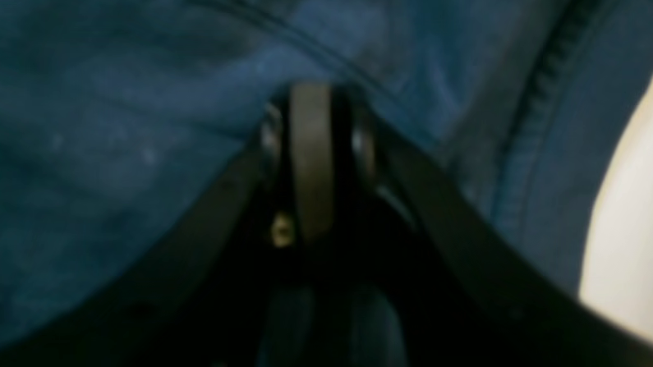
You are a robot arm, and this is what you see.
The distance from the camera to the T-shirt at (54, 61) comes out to 4.2 inches.
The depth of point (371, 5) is 4.2 inches.
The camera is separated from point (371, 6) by 4.2 inches.
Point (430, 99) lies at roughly 4.2 inches from the camera.
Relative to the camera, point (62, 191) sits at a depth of 4.3 inches.
